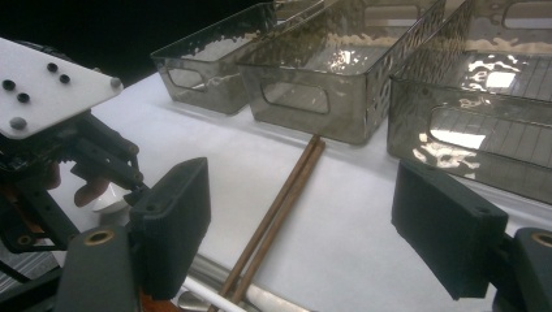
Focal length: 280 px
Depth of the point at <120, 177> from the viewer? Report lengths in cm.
20.7 centimetres
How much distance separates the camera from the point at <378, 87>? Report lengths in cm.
26.1 centimetres
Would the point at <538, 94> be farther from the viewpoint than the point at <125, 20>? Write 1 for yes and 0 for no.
0
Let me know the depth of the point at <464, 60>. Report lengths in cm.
37.4 centimetres
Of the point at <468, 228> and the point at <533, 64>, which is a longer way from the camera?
the point at <533, 64>
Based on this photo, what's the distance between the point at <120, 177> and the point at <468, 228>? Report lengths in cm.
21.2 centimetres
